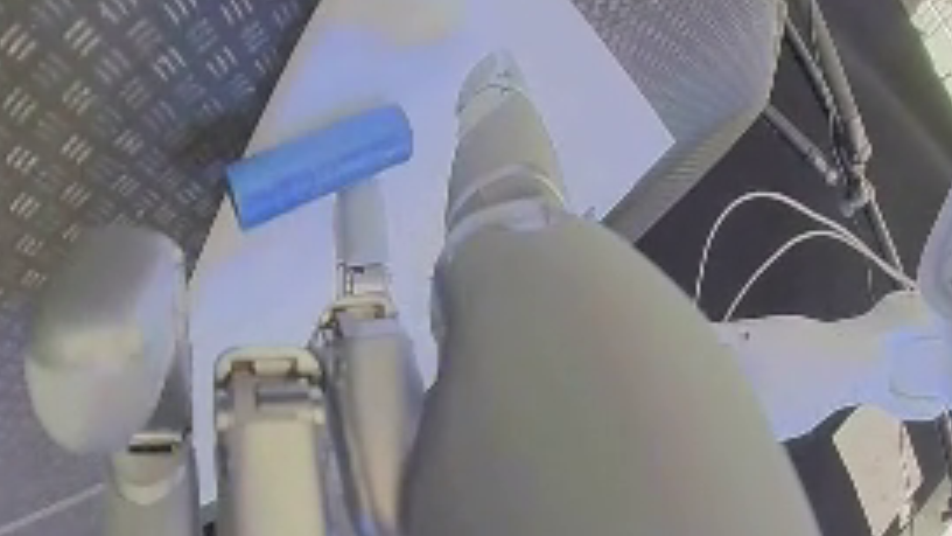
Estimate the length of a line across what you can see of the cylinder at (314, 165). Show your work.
Actual size ≈ 5.2 cm
Edge pixels: (233, 199), (408, 127)
Size in pixels = √((408 - 233)² + (199 - 127)²) = 189 px
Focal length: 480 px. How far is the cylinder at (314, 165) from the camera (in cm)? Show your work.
Depth = focal length · actual size / size in pixels = 480 · 5.2 / 189 = 13.2 cm
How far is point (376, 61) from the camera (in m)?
0.126
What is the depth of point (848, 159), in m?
0.575
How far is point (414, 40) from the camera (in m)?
0.128
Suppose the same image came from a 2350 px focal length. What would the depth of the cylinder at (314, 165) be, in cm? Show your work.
Depth = focal length · actual size / size in pixels = 2350 · 5.2 / 189 = 64.7 cm
